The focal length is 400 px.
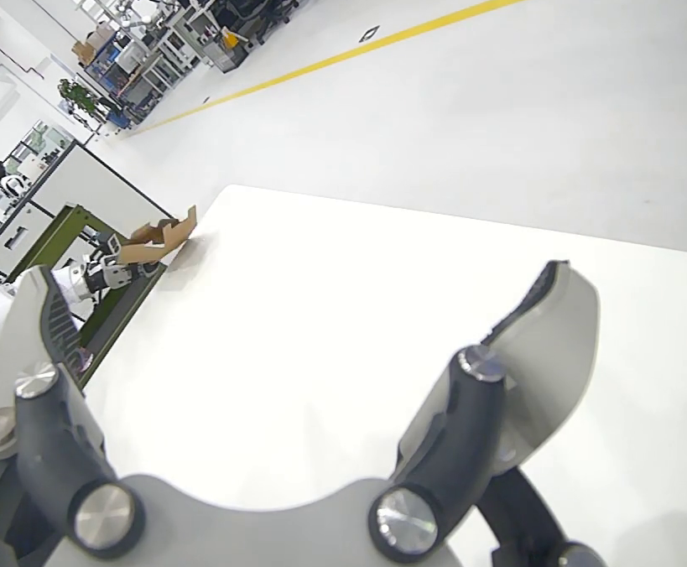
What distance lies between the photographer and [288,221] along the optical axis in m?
0.607

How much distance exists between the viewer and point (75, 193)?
1454 millimetres

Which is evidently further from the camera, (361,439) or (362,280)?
(362,280)

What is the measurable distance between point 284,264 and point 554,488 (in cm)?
38.8

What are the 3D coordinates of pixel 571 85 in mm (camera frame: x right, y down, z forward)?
(732, -636, 1284)

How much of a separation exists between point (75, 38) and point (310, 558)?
6.350 m

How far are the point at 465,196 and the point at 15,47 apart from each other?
6.875 m

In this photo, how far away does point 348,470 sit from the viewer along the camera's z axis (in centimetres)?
35.2

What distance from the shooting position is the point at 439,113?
1.604m

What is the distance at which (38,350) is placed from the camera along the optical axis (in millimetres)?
79

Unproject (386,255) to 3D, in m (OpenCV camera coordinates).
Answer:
(0.046, -0.035, 0.451)

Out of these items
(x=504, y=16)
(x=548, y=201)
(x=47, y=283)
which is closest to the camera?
(x=47, y=283)

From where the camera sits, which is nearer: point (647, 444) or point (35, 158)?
point (647, 444)

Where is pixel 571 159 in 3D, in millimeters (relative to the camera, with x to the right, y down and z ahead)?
(636, -349, 1153)

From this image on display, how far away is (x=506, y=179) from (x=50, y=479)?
1.354 metres

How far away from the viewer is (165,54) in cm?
469.3

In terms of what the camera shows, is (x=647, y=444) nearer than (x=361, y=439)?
Yes

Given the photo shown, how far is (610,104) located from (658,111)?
0.131 metres

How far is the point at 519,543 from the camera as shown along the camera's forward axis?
0.272ft

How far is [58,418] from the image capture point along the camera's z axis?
6.6cm

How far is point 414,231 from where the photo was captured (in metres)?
0.443

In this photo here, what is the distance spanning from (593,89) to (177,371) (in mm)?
1397

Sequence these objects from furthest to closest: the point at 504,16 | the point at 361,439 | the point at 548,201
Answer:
the point at 504,16 → the point at 548,201 → the point at 361,439
